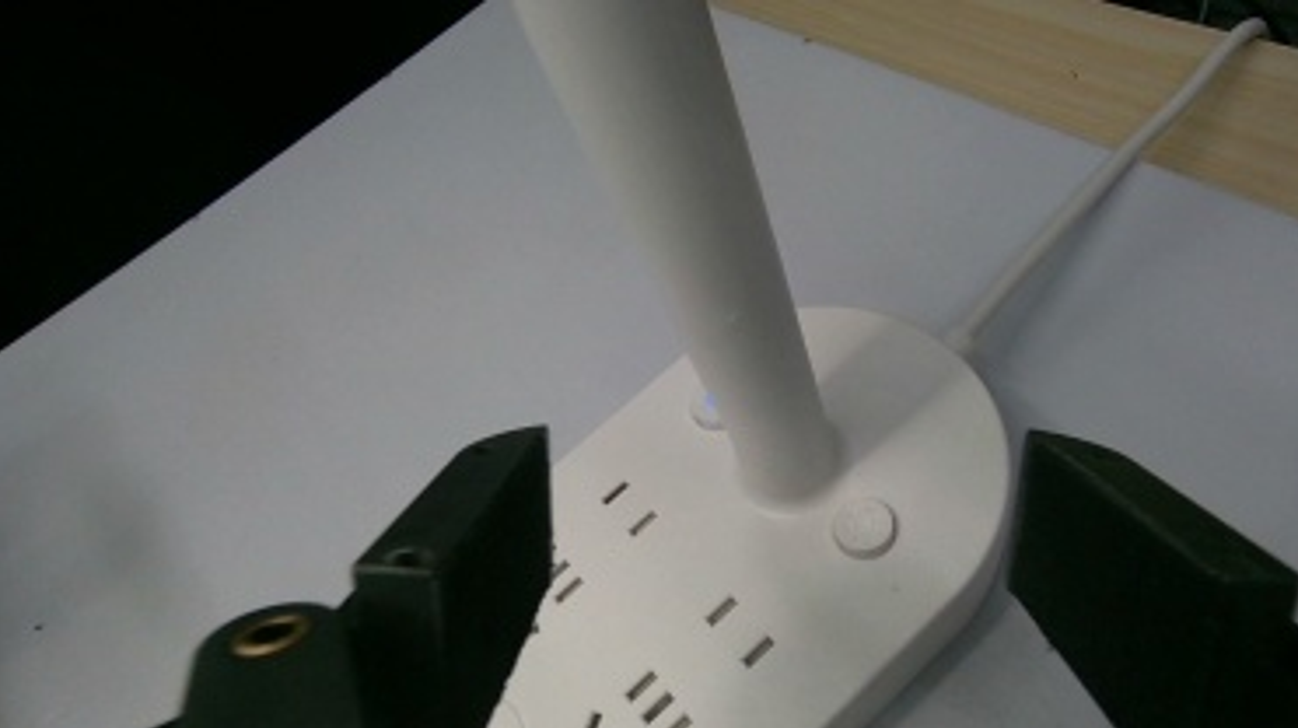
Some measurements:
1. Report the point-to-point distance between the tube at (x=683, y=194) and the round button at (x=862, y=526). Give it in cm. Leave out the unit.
9.3
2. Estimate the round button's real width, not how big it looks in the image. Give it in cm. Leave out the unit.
1.4
